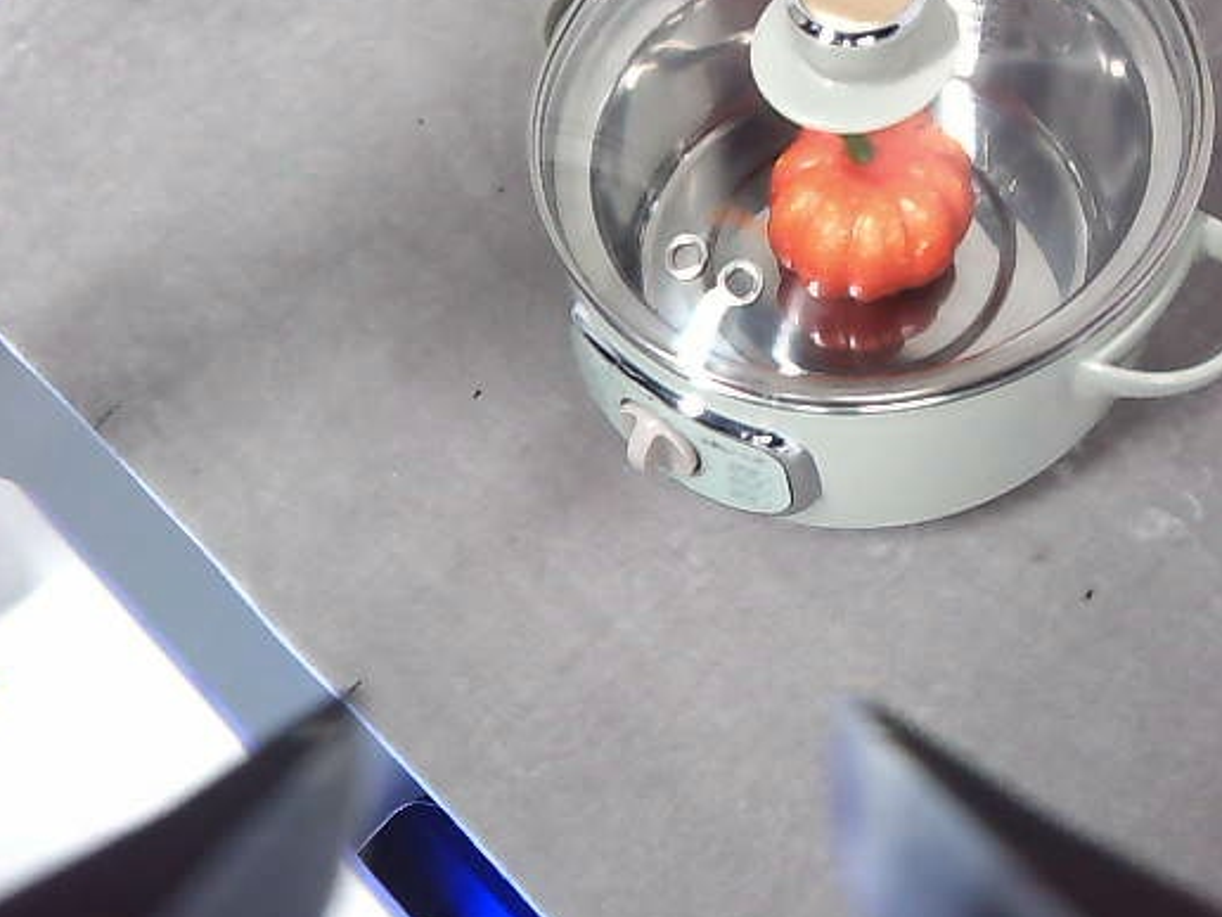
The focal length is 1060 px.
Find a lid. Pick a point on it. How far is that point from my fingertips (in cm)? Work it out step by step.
Where the fingertips would meet: pixel (600, 716), depth ≈ 13.4 cm
Lid: pixel (642, 124), depth ≈ 47.0 cm
Forward = object depth - fingertip depth = 47.0 - 13.4 = 33.6 cm
Right of the fingertips ≈ 1.8 cm
Down from the fingertips ≈ -19.6 cm
Total distance = √(forward² + right² + down²) = √(33.6² + 1.8² + (-19.6)²) = 38.9 cm
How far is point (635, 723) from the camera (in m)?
0.47
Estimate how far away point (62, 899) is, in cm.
8.1
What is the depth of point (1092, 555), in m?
0.45
